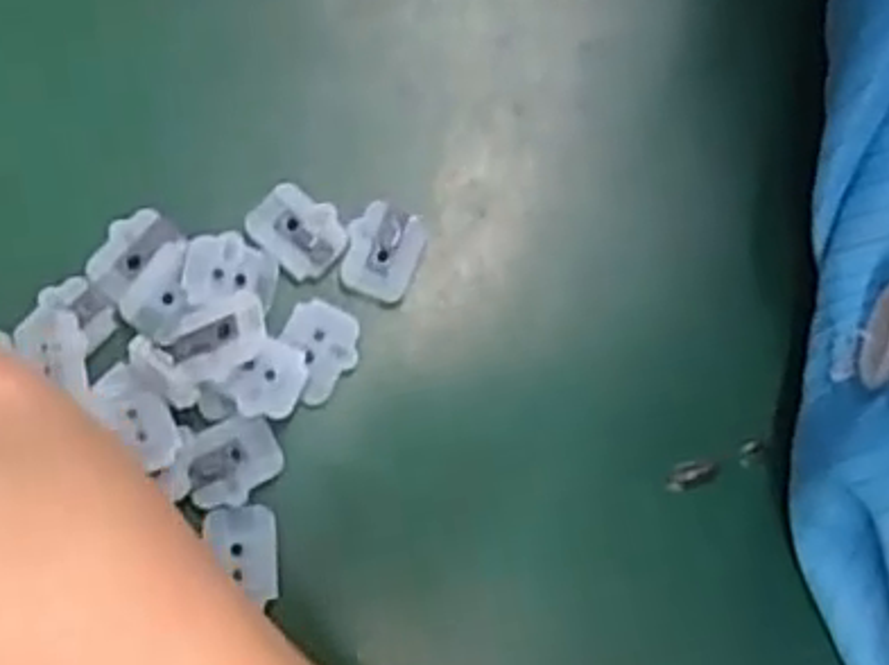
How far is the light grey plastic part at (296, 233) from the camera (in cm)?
28.4
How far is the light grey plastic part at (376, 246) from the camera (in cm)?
28.2
